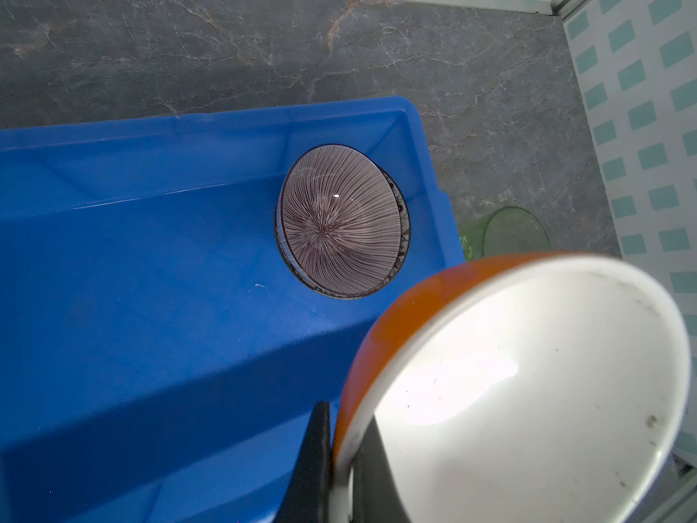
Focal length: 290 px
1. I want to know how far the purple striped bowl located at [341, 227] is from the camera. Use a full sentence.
Relative to the camera, the purple striped bowl located at [341, 227] sits at a depth of 27.6 cm.
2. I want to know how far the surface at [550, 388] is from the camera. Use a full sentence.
Relative to the camera, the surface at [550, 388] sits at a depth of 11.7 cm.
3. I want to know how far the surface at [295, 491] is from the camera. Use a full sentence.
Relative to the camera, the surface at [295, 491] sits at a depth of 6.1 cm.
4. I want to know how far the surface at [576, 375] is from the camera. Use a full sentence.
Relative to the camera, the surface at [576, 375] sits at a depth of 11.0 cm.
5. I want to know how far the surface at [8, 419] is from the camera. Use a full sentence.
Relative to the camera, the surface at [8, 419] sits at a depth of 20.8 cm.
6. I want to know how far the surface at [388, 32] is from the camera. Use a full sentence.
Relative to the camera, the surface at [388, 32] sits at a depth of 35.4 cm.
